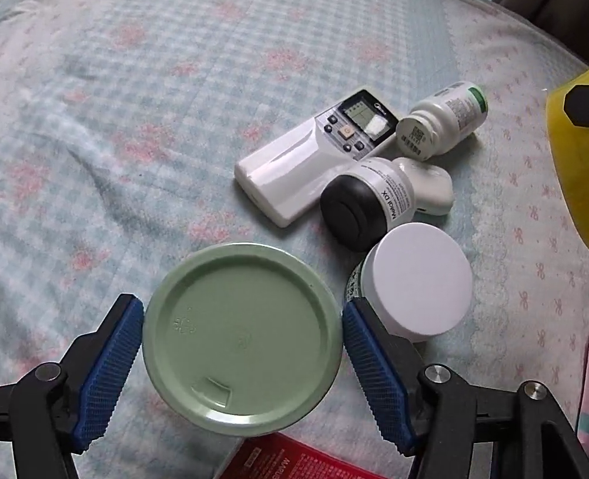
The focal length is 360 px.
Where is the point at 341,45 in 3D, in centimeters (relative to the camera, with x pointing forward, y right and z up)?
(35.0, 5.6, 20.5)

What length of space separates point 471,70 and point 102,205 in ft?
1.420

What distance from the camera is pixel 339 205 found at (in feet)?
0.769

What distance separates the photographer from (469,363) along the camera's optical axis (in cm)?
23.5

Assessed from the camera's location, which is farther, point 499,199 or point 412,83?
point 412,83

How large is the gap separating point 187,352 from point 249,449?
3.26 inches

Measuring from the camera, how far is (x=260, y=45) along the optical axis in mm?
331

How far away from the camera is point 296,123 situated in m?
0.294

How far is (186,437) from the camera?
0.185 meters

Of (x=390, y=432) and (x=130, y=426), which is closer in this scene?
(x=390, y=432)

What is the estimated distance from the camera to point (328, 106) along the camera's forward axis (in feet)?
1.014

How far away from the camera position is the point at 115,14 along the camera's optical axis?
32.7 centimetres

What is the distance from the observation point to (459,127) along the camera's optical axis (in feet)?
0.906

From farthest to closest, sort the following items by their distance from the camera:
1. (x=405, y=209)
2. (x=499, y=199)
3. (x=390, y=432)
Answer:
(x=499, y=199) > (x=405, y=209) > (x=390, y=432)

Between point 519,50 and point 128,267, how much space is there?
60.0 centimetres

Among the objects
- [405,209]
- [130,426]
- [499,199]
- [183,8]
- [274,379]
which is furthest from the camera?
[183,8]

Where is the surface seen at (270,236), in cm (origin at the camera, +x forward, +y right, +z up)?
(25.0, -1.7, 0.2)

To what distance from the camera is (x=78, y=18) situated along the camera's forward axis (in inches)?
12.52

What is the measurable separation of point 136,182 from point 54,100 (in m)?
0.137

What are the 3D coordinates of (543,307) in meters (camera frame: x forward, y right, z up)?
(0.263, 0.223, -0.064)

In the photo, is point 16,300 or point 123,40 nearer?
point 16,300

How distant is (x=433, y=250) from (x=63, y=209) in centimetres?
25.4

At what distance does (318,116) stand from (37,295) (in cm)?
25.2
